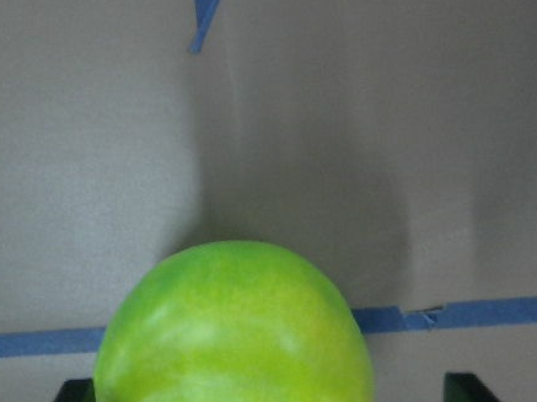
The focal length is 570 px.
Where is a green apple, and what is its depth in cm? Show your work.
Pixel: (234, 364)
Opposite edges: (97, 359), (369, 359)
Size in pixels = 369 - 97 = 272 px
Real size ~ 7.3 cm
Distance = focal length * real size / size in pixels = 570 * 7.3 / 272 = 15.3 cm
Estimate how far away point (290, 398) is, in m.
0.139
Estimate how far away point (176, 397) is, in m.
0.142
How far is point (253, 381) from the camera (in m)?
0.139
